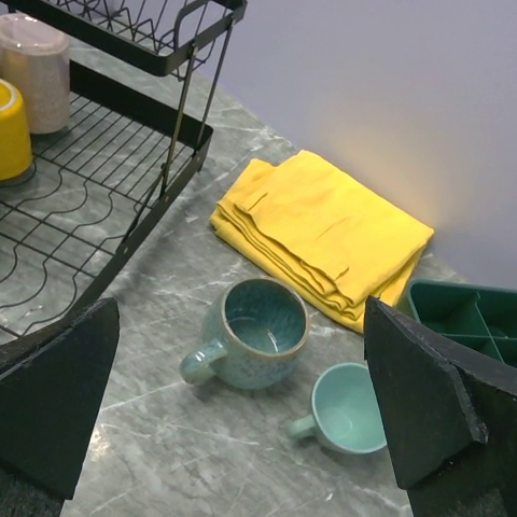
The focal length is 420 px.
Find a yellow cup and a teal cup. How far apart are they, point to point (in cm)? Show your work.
Yellow cup: pixel (0, 121), depth ~ 44.2 cm
Teal cup: pixel (345, 420), depth ~ 45.2 cm
Difference across the image ~ 48.5 cm
Depth difference = 45.2 - 44.2 = 1.0 cm
Distance = sqrt(difference across the image**2 + depth difference**2) = sqrt(48.5**2 + 1.0**2) = 48.5 cm
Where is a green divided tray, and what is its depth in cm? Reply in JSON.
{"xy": [515, 327], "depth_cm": 58.8}
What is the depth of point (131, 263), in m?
0.505
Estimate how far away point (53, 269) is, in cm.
46.8
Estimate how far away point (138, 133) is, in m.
0.656
